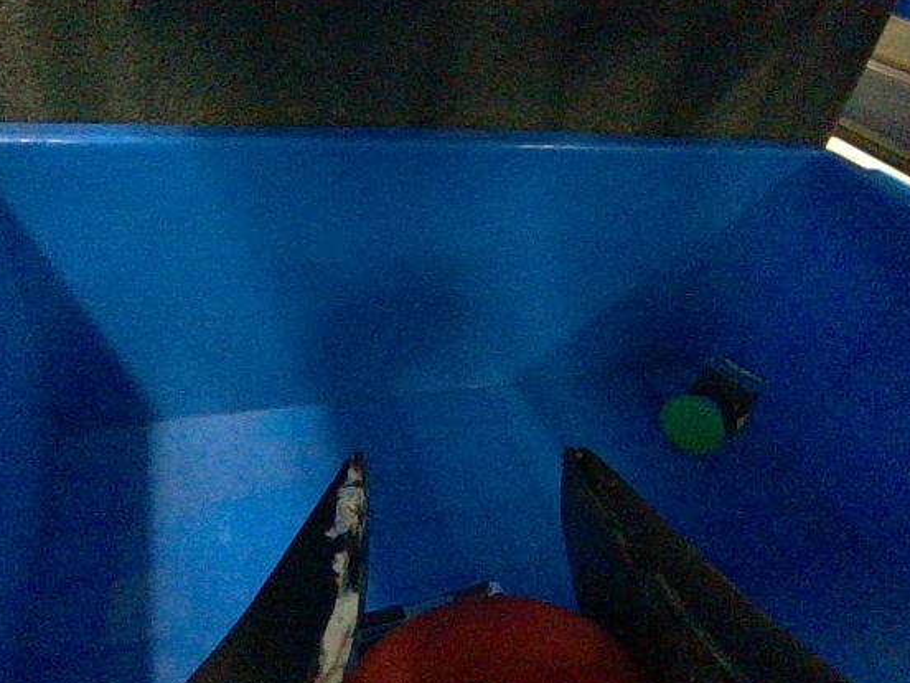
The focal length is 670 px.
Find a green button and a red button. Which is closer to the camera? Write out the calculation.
Green button: pixel (693, 421), depth ≈ 40.2 cm
Red button: pixel (487, 659), depth ≈ 6.9 cm
Compare the depths: 6.9 < 40.2
Closer to the camera: red button
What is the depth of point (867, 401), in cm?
37.2
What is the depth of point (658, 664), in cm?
7.4
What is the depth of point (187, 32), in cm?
27.5
